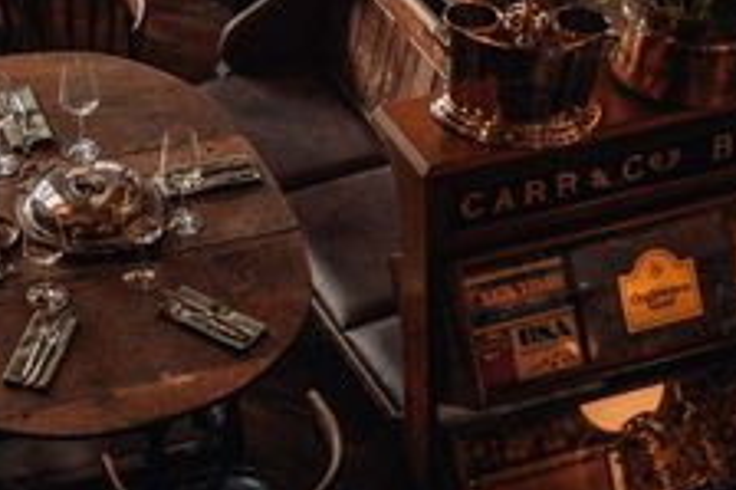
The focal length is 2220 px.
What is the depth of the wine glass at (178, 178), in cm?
538.7
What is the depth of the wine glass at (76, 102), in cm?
558.6
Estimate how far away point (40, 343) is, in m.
4.855
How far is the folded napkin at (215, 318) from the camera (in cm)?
495.3
